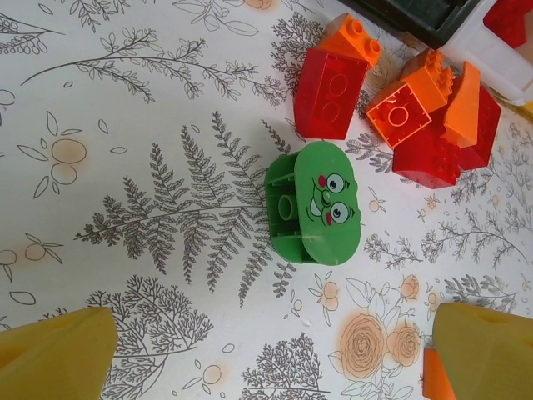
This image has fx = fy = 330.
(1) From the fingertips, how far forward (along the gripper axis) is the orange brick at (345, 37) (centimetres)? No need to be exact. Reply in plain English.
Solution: The forward distance from the fingertips along the approach axis to the orange brick at (345, 37) is 14 centimetres.
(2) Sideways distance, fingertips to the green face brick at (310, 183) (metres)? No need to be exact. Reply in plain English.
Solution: The left/right displacement of the green face brick at (310, 183) relative to the tool tip is 0.02 metres right.
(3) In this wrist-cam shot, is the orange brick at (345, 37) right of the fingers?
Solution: yes
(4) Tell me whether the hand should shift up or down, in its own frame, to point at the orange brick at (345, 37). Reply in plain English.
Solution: For pointing at the orange brick at (345, 37), the required vertical shift in the gripper's frame is up.
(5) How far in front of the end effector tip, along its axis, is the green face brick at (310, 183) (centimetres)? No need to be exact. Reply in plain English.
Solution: Measured along the approach axis, the fingertips are short of the green face brick at (310, 183) by 8 centimetres.
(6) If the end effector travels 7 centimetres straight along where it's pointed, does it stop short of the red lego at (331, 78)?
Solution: yes
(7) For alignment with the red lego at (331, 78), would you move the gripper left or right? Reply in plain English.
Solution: To reach the red lego at (331, 78), the hand has to go right.
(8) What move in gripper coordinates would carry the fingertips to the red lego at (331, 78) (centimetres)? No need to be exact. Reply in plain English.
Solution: Using the gripper's own axes, the move from the fingertips to the red lego at (331, 78) is 3 centimetres right, 5 centimetres up and 12 centimetres forward.
